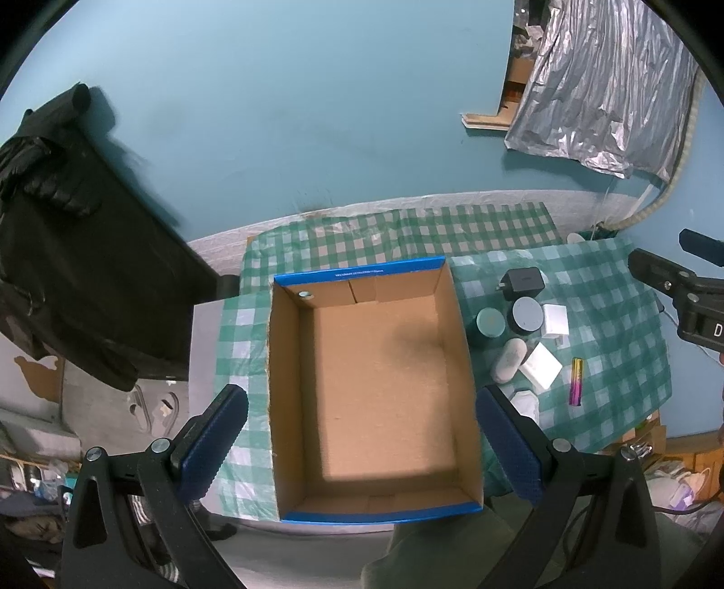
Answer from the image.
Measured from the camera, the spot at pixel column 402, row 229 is 85.5 cm away.
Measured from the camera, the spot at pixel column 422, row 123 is 59.3 cm away.
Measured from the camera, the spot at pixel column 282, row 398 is 32.4 cm away.
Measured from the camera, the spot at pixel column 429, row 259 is 32.6 cm away.
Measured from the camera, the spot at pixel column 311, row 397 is 38.5 cm away.
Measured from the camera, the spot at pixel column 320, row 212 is 89.6 cm away.
